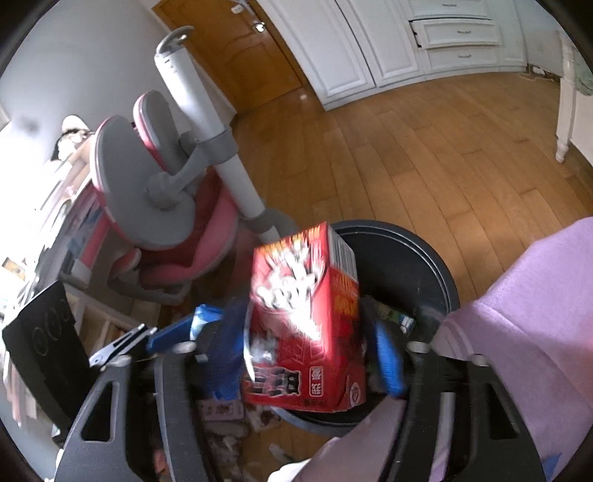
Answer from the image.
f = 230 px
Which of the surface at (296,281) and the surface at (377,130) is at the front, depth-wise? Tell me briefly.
That would be the surface at (296,281).
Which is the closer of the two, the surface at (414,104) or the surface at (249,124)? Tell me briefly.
The surface at (414,104), it seems.
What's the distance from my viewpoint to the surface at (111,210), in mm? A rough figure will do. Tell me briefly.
About 385 mm from the camera.
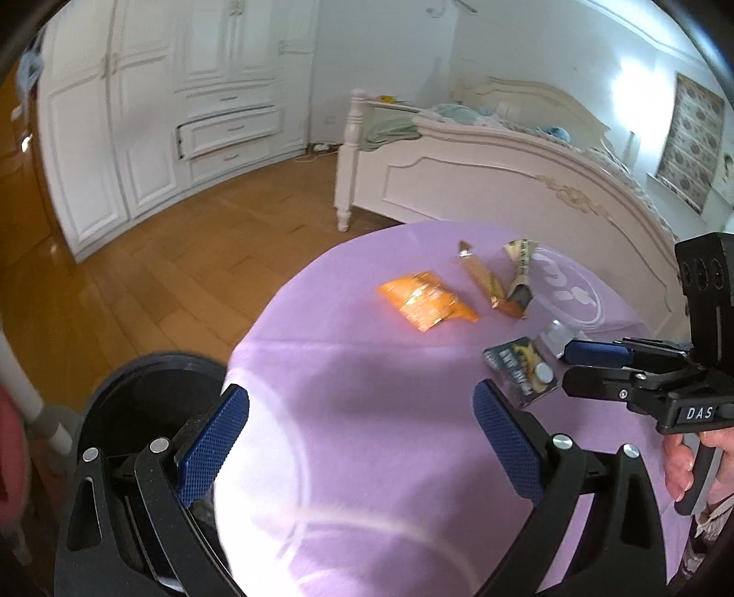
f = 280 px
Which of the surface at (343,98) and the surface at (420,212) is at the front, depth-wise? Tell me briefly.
That would be the surface at (420,212).
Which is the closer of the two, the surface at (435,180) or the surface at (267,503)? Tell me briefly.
The surface at (267,503), it seems.
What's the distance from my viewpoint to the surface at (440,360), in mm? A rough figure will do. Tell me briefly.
About 205 mm from the camera.
